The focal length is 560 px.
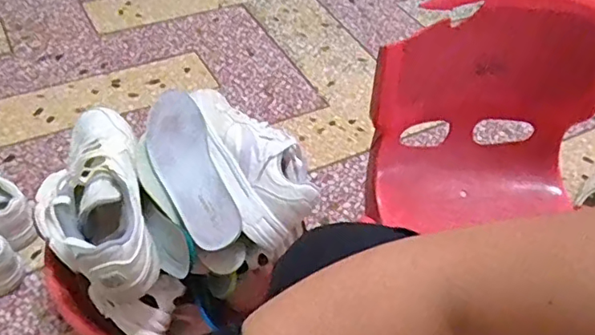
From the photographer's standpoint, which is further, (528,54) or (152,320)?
(152,320)

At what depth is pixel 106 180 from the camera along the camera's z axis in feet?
2.227

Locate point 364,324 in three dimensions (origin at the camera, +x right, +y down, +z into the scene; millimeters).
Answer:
(33, 77, 275)

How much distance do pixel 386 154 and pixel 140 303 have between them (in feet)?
1.203

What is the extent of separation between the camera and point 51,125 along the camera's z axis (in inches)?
46.19

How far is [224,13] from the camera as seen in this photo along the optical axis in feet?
4.868

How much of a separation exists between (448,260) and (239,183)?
1.431ft

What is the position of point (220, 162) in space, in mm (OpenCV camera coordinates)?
(-96, -7, 704)

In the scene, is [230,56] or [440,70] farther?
[230,56]

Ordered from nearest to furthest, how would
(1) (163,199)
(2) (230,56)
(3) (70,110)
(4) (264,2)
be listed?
(1) (163,199) → (3) (70,110) → (2) (230,56) → (4) (264,2)

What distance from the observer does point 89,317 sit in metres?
0.727

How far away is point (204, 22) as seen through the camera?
1.454 m

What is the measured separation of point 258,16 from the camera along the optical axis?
1.481m

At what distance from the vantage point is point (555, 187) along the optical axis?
72.3 cm

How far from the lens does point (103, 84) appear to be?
126.4 cm

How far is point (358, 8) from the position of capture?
1499mm

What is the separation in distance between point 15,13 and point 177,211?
1.054 m

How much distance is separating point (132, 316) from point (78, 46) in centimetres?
85.9

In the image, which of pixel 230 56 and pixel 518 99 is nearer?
pixel 518 99

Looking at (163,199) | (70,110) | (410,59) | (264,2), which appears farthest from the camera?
(264,2)

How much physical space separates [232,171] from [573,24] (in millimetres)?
423

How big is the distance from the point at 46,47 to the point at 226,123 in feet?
2.694

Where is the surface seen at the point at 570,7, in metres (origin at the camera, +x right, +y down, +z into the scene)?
(0.293, -0.172, 0.604)
